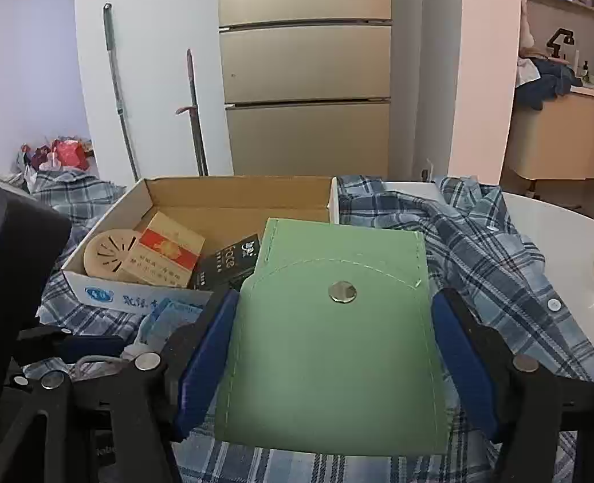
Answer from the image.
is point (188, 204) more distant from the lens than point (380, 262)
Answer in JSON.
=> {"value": true}
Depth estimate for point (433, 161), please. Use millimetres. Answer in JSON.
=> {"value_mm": 1343}
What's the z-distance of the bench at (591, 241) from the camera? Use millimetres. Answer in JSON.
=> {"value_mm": 315}
